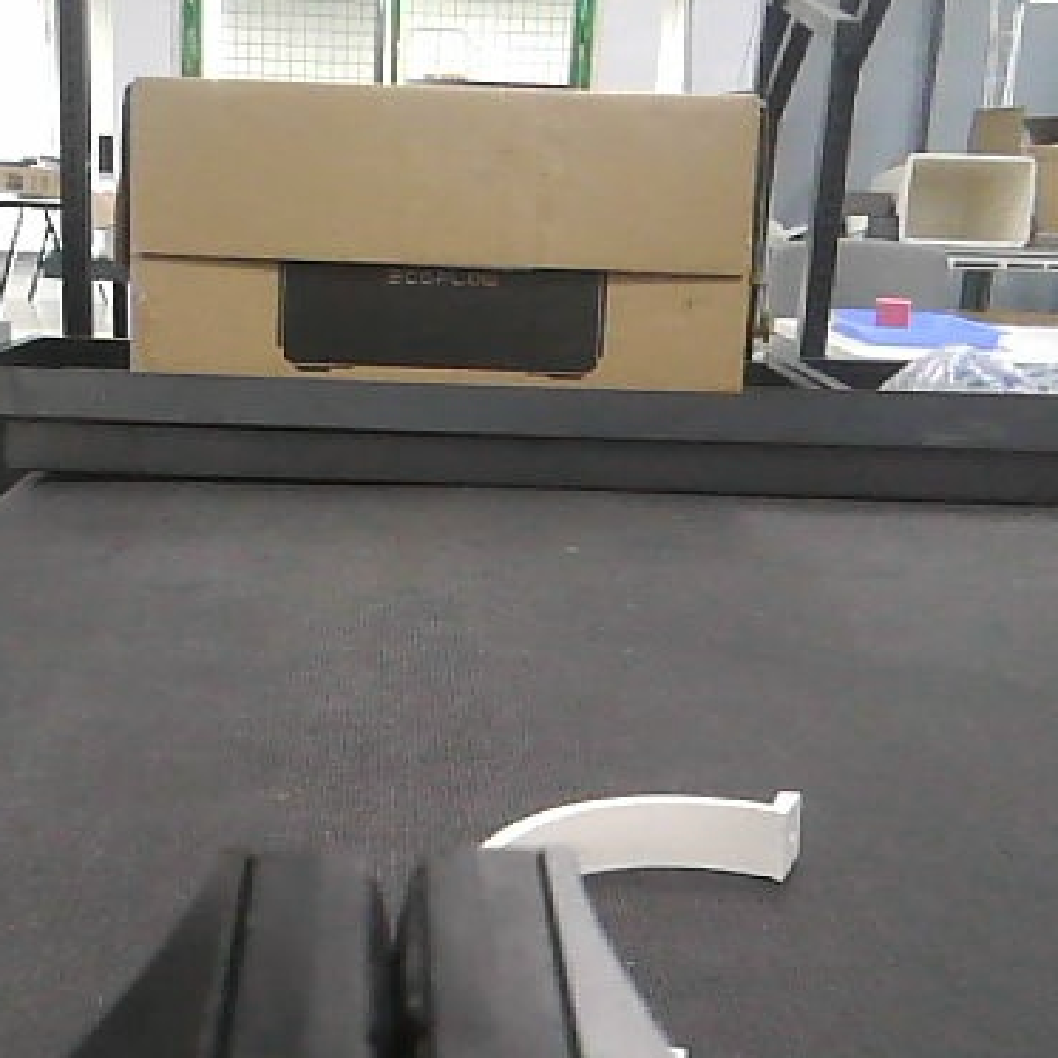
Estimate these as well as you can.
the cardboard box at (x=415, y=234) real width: 21cm
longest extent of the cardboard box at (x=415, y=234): 47cm
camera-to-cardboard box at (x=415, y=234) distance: 104cm
